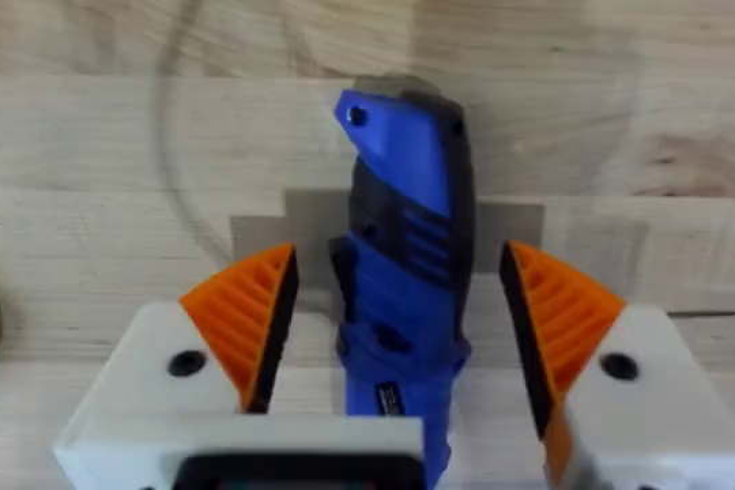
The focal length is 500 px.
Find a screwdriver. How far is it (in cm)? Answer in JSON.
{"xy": [402, 245], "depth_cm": 17.4}
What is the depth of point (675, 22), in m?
0.178
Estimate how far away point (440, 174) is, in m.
0.165
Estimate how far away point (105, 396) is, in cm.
13.7
